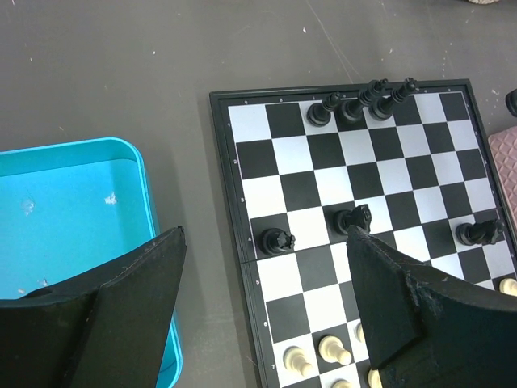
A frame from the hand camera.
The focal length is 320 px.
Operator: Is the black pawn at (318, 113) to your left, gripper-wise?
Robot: No.
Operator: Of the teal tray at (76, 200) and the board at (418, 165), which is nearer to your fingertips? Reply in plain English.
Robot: The teal tray is the closer one.
